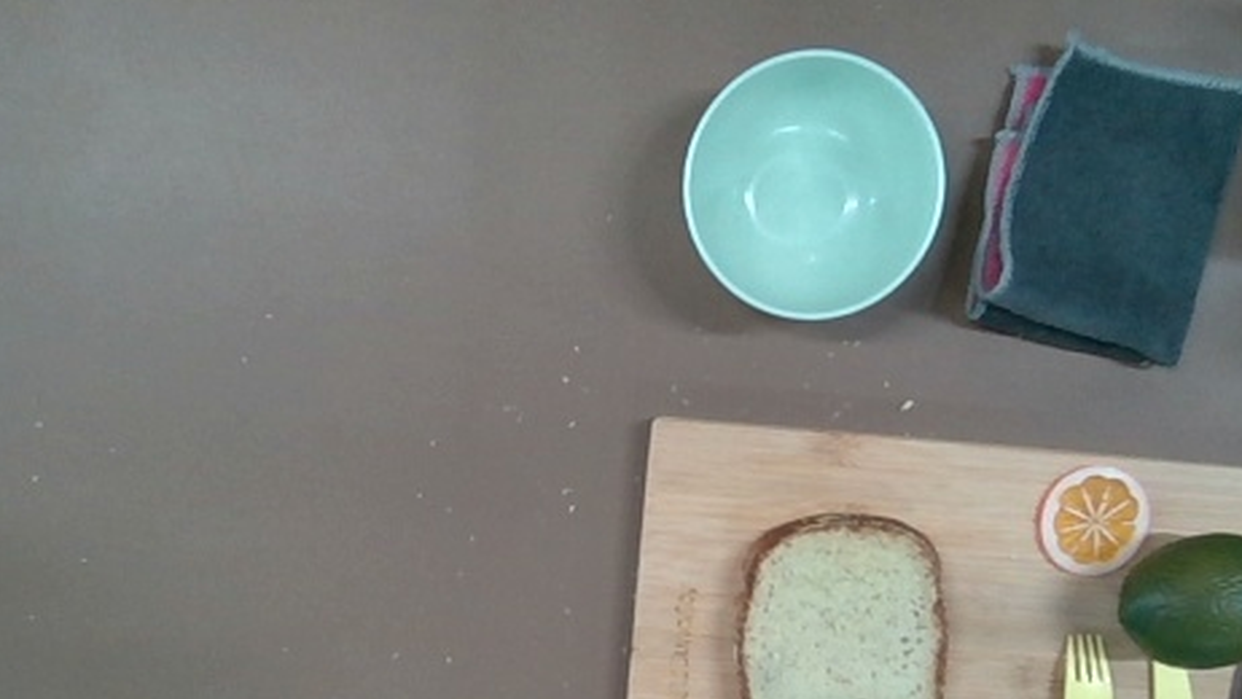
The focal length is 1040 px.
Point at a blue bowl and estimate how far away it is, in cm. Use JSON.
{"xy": [813, 168], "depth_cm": 51.4}
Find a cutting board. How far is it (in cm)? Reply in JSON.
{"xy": [721, 482], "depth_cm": 54.2}
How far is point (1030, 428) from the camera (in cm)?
54.7
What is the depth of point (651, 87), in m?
0.520
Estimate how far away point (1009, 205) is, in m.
0.504
